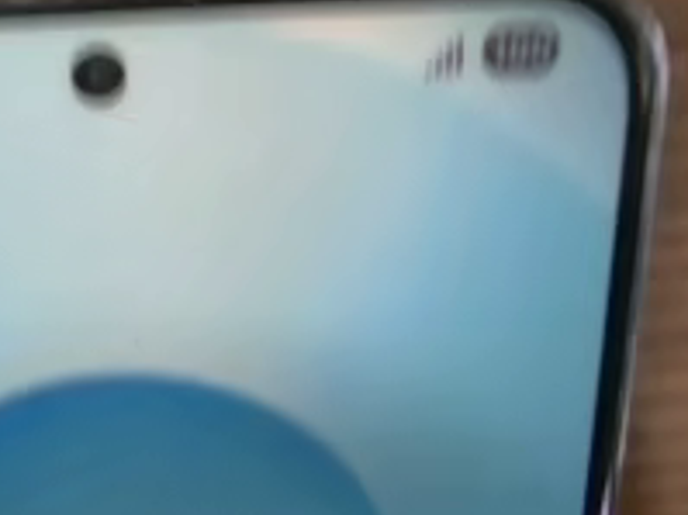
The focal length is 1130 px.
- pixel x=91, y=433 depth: 84 mm.
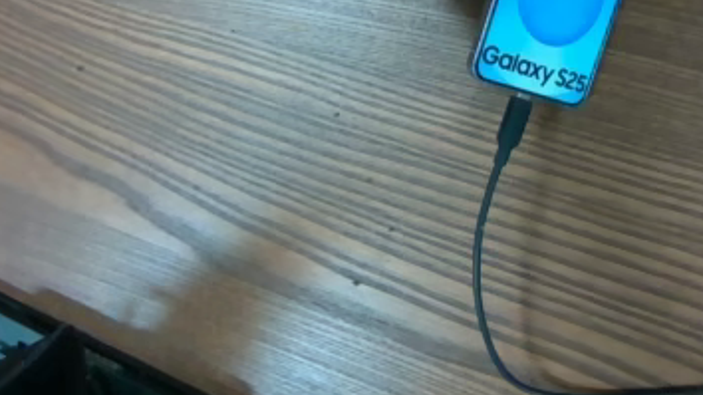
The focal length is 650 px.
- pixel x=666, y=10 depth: 296 mm.
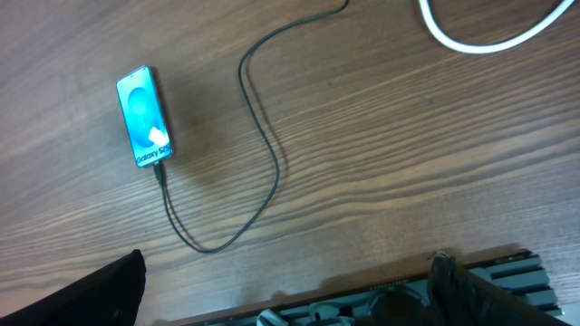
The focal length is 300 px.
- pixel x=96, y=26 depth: 486 mm.
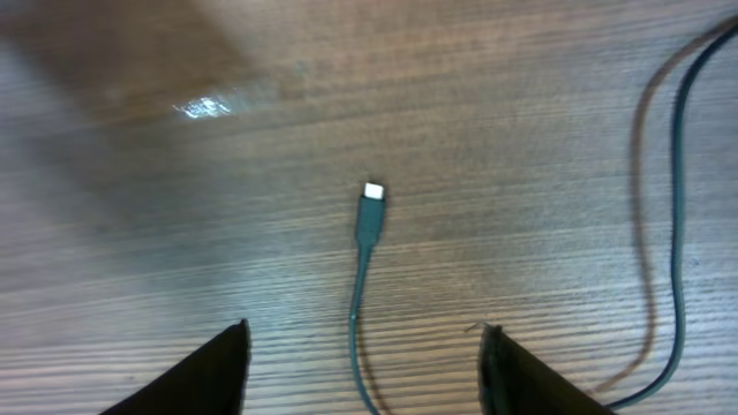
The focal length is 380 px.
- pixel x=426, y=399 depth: 224 mm.
